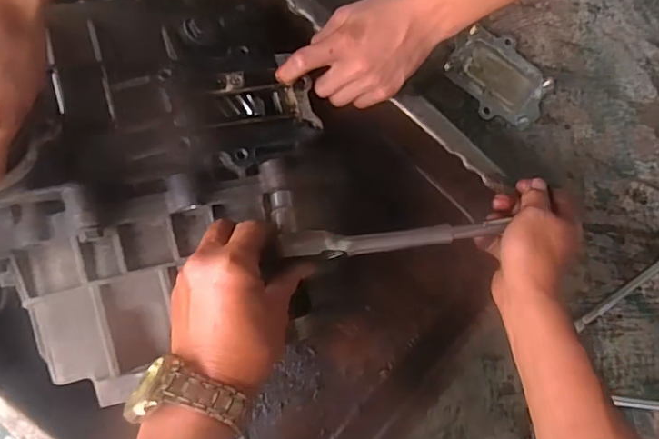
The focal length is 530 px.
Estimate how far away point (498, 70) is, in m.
0.60
